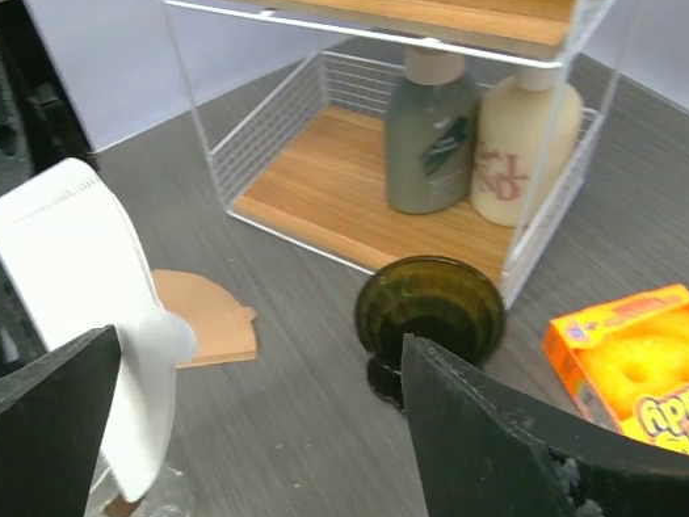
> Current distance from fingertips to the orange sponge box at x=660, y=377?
364 mm.
